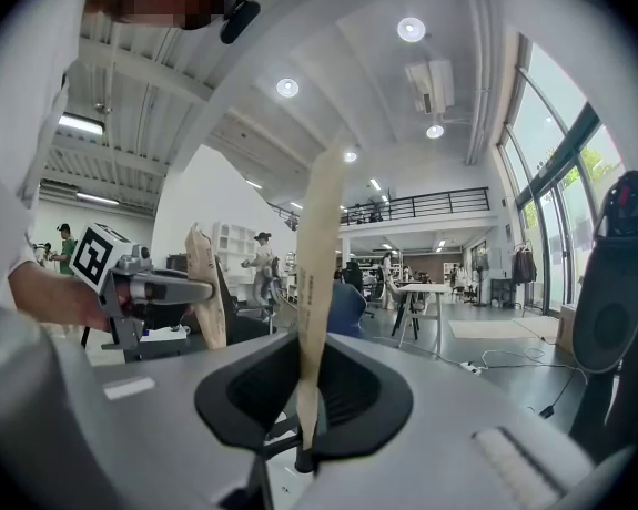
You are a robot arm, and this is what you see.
The depth at pixel (351,278) is 3.31 m.
The distance between the lens and pixel (388,212) is 6.05 m.
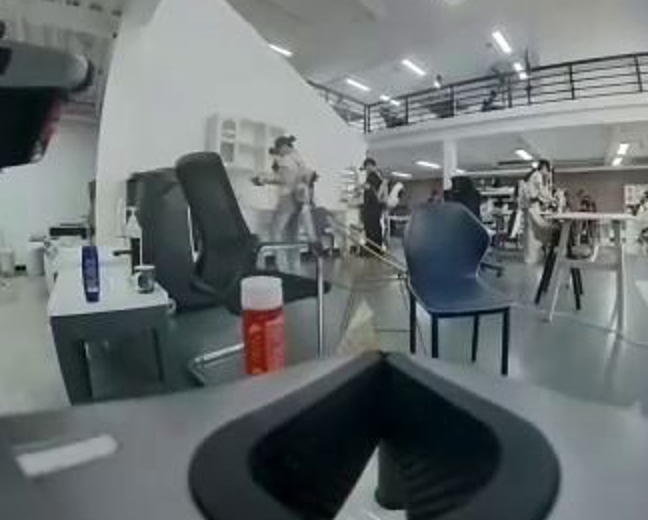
The depth at pixel (477,235) is 1.37 m.
The distance between the lens and pixel (511,113) is 4.57 m.
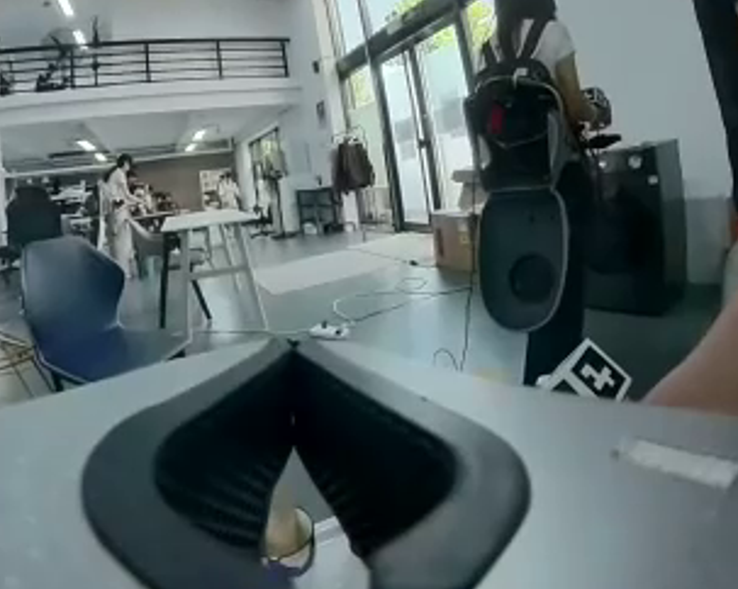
The depth at pixel (208,181) is 7.36 m.
The distance between the lens and pixel (420,47) is 3.74 m.
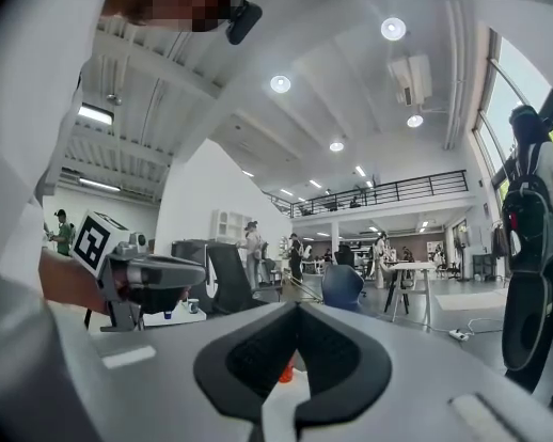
The depth at pixel (160,195) is 4.25 m.
The distance between the lens and pixel (316,88) is 4.14 m.
